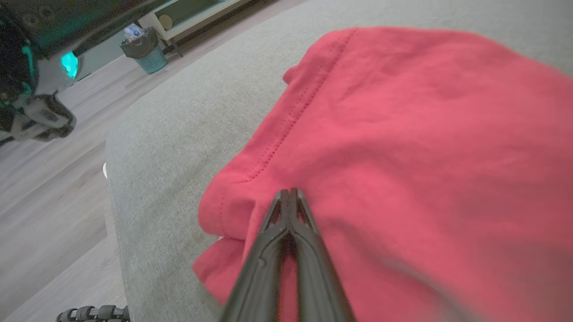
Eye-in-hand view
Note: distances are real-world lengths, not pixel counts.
### How much distance lies between point (116, 146) and point (284, 34), point to point? Tell me briefly.
The distance separating point (116, 146) and point (284, 34) is roughly 10.7 in.

### Give me the range from the camera to point (487, 13). Tell me briefly.
By my estimate, point (487, 13) is 7.0 in from the camera.

### Give the depth of point (287, 132) relative to the camera. Tell me briefly.
By my estimate, point (287, 132) is 4.4 in from the camera.

### Which is closer to the camera if you compare point (116, 146) and point (142, 203)? Use a full sentence.
Between point (116, 146) and point (142, 203), the one more in the foreground is point (142, 203).

### depth of point (282, 136)
Tell me briefly.
The image puts point (282, 136) at a depth of 4.4 in.

### Distance from point (487, 13) to point (287, 132)? Use a full sentence.
In the real scene, point (287, 132) and point (487, 13) are separated by 8.7 in, point to point.

### What depth does the camera see point (284, 34) at? Tell me briefly.
Point (284, 34) lies at roughly 12.3 in from the camera.

### Roughly how far is point (142, 203) from point (282, 136) in the actual scene? Tell me briefly.
Going straight from point (142, 203) to point (282, 136) covers 6.1 in.

